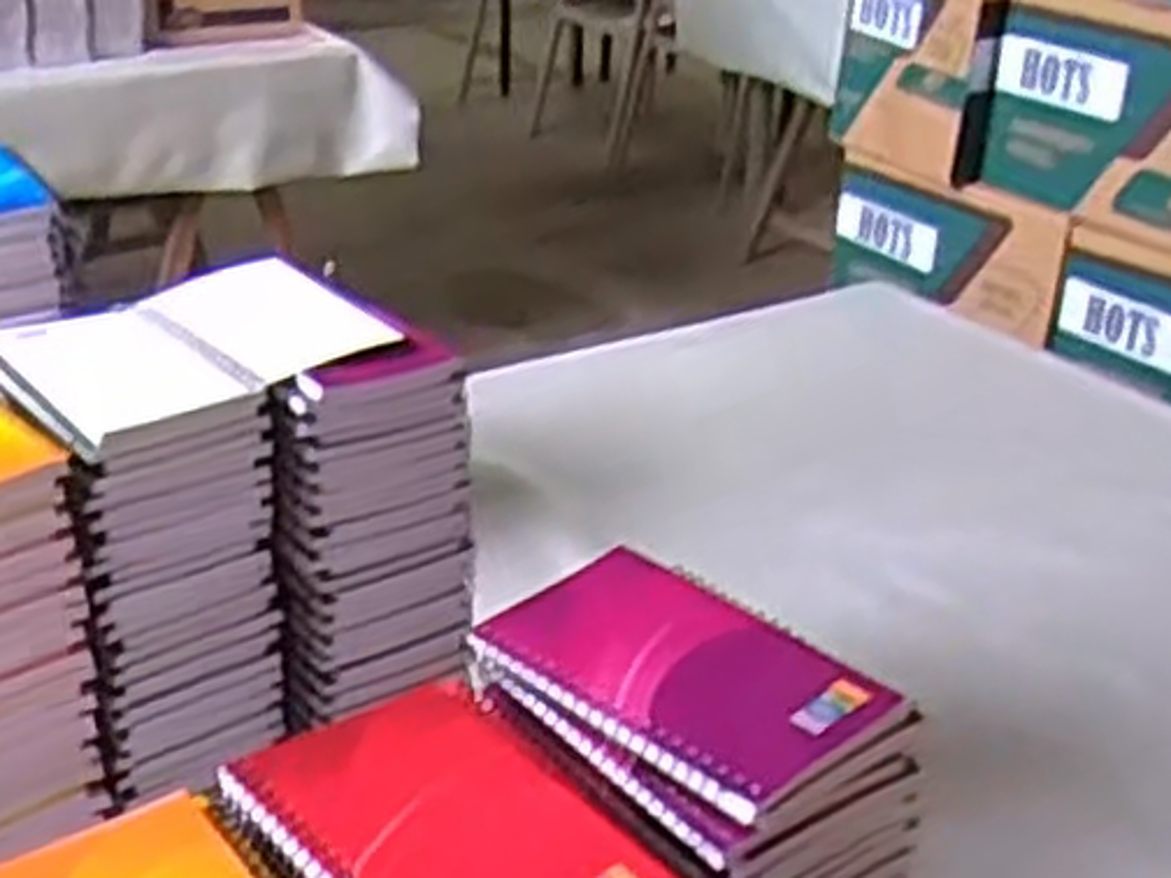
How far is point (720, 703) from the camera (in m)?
0.527
